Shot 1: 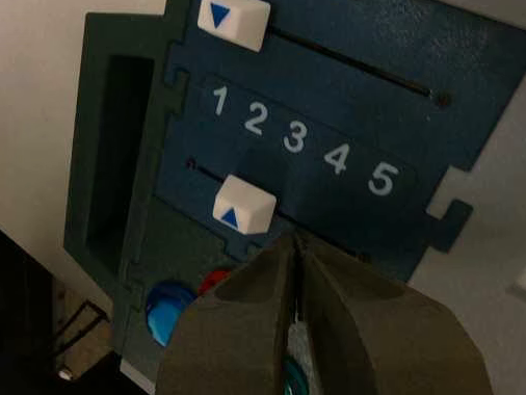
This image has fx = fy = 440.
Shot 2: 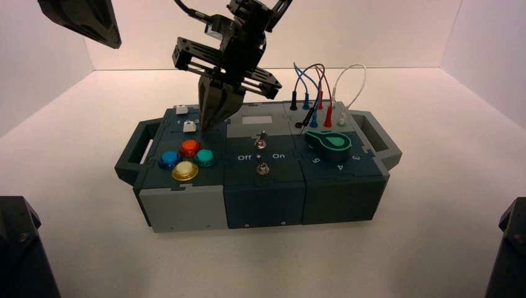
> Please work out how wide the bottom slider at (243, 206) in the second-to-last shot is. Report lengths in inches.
0.8 in
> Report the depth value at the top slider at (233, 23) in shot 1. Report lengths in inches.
4.8 in
